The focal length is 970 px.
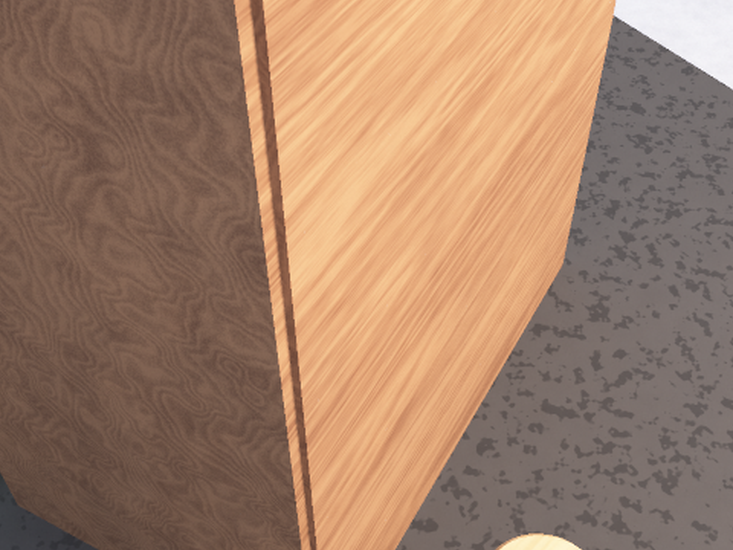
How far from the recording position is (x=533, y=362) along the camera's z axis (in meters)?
0.67

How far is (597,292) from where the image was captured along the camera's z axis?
2.353ft

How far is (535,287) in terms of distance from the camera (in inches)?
26.47

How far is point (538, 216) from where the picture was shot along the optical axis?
596mm

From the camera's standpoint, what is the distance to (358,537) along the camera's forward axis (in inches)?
19.35

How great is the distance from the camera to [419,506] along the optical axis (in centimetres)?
59.4

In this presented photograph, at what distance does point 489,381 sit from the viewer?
0.65m

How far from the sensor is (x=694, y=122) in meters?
0.85

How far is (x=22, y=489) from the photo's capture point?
1.893ft
